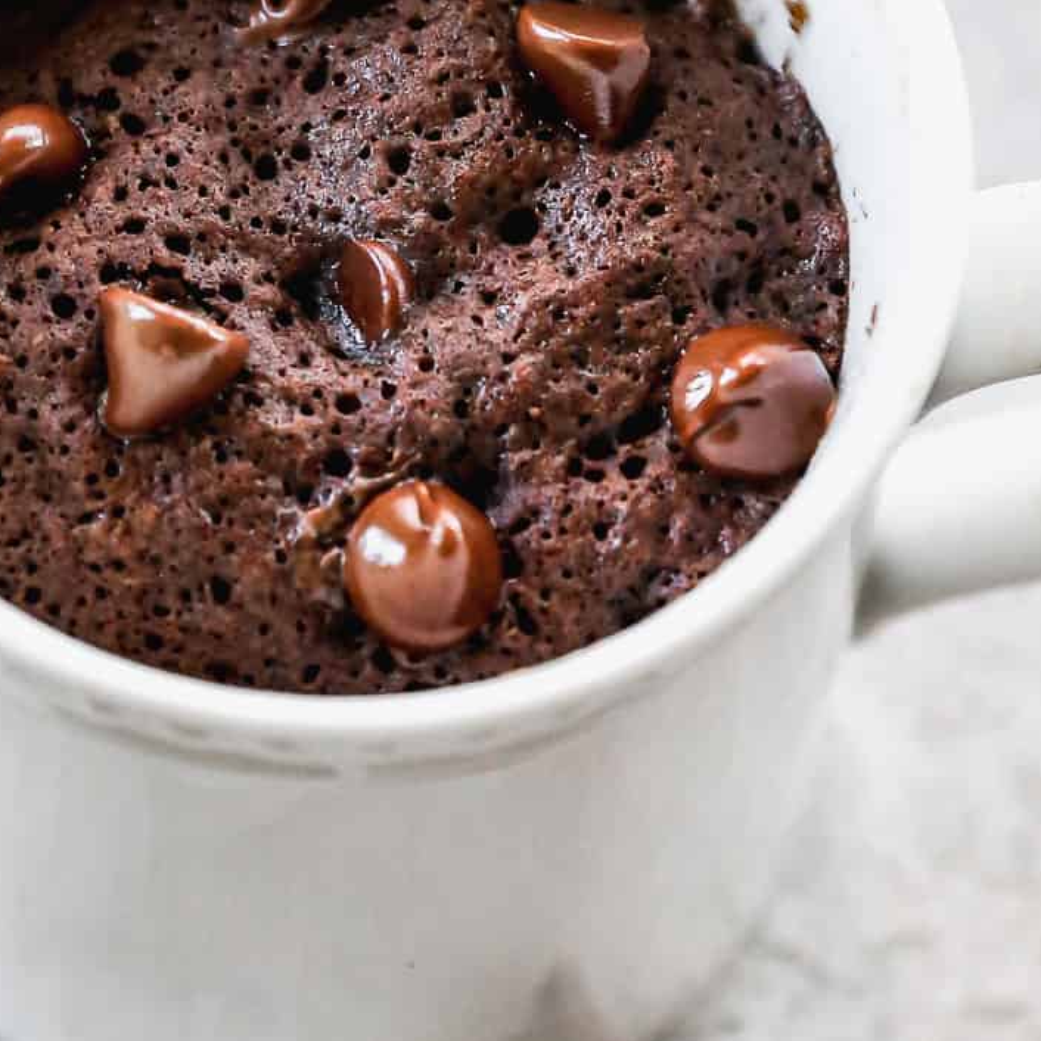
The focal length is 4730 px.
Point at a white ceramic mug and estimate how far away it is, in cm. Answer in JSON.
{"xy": [571, 771], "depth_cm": 32.1}
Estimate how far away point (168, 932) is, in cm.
33.8
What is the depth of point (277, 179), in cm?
33.8
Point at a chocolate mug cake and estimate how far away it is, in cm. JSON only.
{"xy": [342, 270], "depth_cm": 33.3}
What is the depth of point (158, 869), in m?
0.328
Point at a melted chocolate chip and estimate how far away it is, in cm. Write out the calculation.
Location: (423, 568)
Edges: (407, 485), (435, 650)
Span in the image = √((435 - 407)² + (650 - 485)²) = 167 px
Actual span ≈ 1.1 cm
Depth = focal length × actual span / span in the image = 4730 × 1.1 / 167 = 31.2 cm
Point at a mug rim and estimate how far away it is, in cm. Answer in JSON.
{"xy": [198, 698], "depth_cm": 30.3}
